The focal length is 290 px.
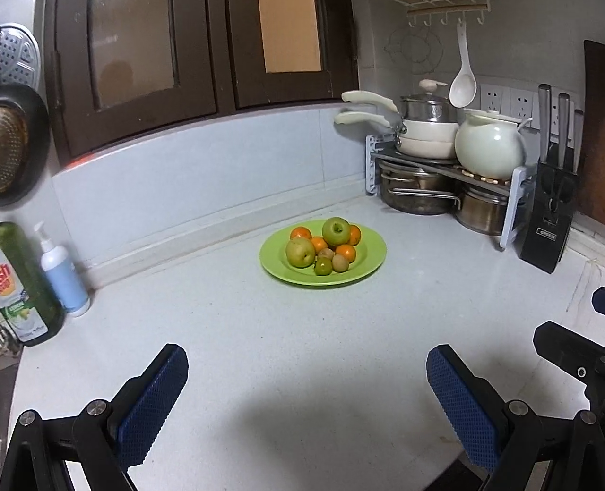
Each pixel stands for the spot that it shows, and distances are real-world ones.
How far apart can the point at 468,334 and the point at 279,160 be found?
0.506 metres

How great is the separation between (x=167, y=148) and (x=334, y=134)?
39.0cm

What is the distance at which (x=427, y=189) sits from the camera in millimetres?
605

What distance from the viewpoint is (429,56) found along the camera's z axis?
57.1cm

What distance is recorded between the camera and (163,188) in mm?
516

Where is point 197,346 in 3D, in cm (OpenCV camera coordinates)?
(-13.9, 13.2, 34.9)

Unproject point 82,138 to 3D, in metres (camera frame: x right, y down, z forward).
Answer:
(-0.443, -0.225, 0.436)

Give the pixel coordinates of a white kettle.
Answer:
(490, 147)

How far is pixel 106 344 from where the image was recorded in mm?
353

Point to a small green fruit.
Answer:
(324, 267)

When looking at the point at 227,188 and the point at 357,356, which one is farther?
the point at 227,188

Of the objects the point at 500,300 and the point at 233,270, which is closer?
the point at 500,300

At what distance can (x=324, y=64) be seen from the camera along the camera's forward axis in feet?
2.177

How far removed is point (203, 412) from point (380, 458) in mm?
188

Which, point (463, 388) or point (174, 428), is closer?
point (463, 388)

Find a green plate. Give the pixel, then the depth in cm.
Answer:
[370,258], 47.7 cm

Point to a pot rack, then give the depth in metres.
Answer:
(476, 178), 0.481 metres

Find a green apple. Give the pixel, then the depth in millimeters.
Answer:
[335, 230], 480 millimeters

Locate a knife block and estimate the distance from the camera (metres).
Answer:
[549,227], 0.386 metres

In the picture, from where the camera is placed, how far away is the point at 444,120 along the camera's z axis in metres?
0.557

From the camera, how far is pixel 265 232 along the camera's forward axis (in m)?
0.631

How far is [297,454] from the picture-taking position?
0.218 metres

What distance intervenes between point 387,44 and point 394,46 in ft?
0.059
